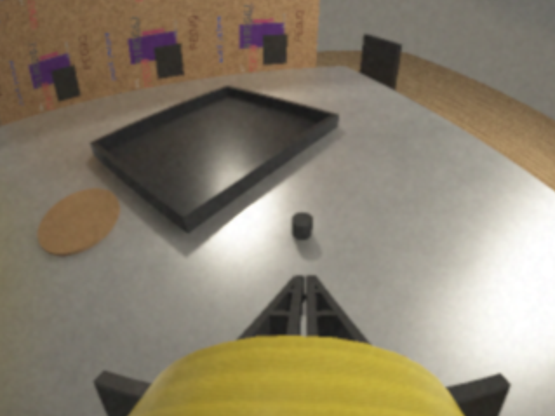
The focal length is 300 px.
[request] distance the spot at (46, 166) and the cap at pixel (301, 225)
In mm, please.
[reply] About 380 mm apart.
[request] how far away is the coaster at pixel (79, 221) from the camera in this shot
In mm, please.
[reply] I'd say 259 mm.
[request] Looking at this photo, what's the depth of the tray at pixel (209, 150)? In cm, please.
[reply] I'd say 36.2 cm.
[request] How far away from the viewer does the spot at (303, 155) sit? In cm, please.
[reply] I'd say 35.6 cm.
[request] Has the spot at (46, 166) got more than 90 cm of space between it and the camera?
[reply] no
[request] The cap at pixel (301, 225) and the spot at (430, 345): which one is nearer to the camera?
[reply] The spot at (430, 345) is the nearer one.
